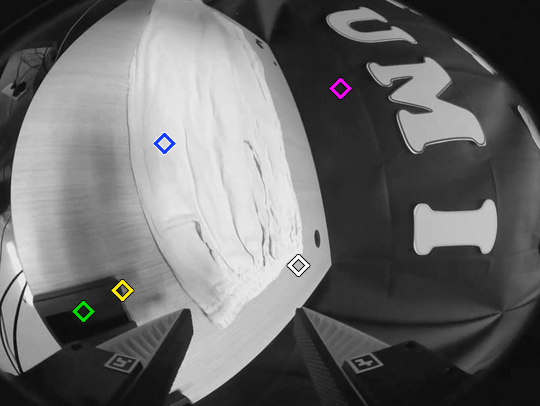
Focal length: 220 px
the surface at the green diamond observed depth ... 8.9 cm
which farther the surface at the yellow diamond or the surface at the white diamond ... The surface at the white diamond
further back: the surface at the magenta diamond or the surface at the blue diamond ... The surface at the magenta diamond
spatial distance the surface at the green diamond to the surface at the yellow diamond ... 4.7 cm
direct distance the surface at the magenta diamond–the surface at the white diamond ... 71.9 cm
